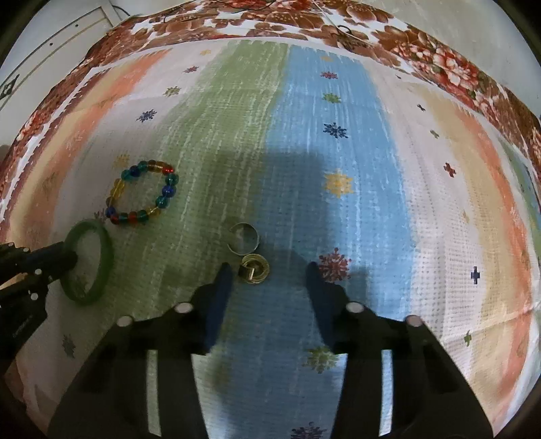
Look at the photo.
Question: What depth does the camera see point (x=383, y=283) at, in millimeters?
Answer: 115mm.

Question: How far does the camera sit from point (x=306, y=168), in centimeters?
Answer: 15.0cm.

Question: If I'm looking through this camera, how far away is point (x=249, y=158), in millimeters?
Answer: 153mm.

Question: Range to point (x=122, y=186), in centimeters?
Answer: 14.4cm.

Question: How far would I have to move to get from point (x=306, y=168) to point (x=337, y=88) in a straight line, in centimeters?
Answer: 13.9cm.

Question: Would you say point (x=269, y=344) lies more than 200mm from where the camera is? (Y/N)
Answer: N.

